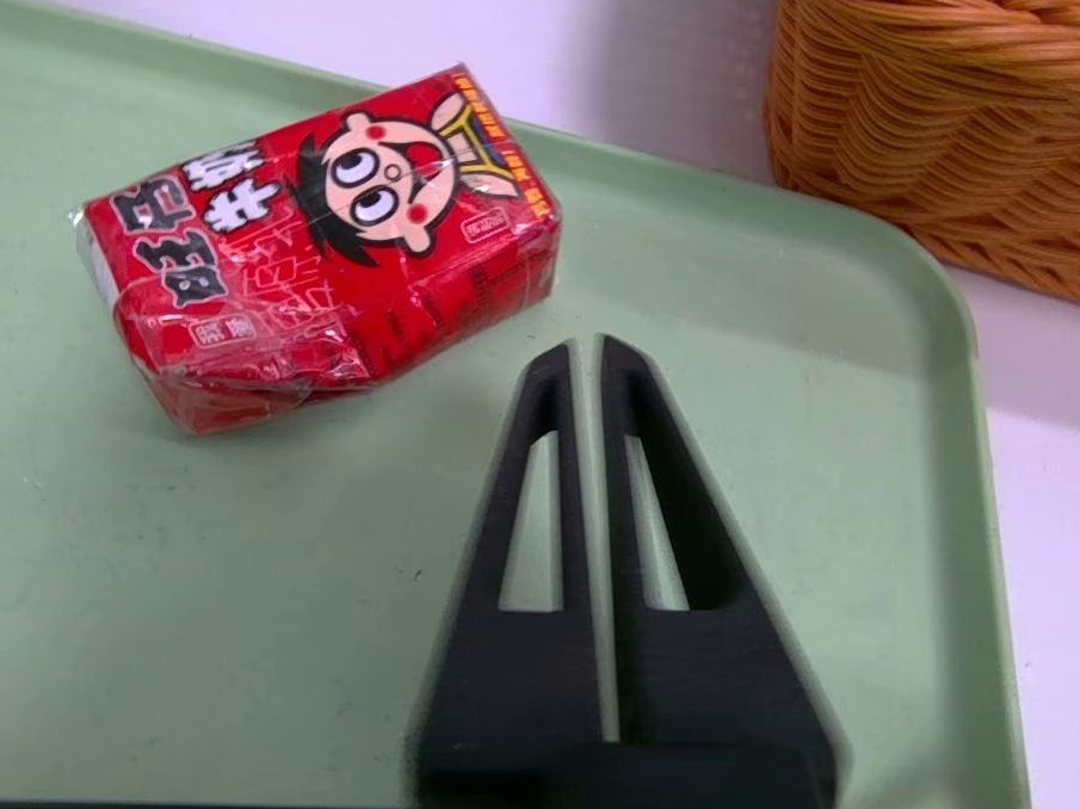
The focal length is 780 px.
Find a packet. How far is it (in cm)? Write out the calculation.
Pixel: (316, 246)
Endpoints: (117, 329), (544, 183)
Size in pixels = √((544 - 117)² + (329 - 183)²) = 451 px
Physical size ≈ 8.8 cm
Depth = focal length × physical size / size in pixels = 780 × 8.8 / 451 = 15.2 cm
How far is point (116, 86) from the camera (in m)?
0.207
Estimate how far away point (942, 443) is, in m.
0.181
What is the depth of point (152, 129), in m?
0.201
